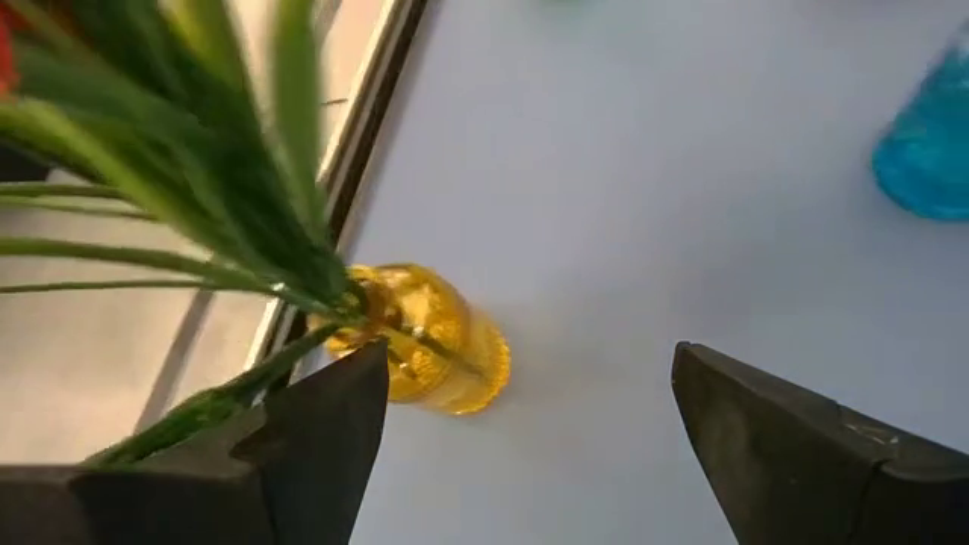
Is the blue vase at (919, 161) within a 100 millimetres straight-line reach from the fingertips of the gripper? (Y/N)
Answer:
N
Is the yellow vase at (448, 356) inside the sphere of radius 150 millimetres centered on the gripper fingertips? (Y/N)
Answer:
Y
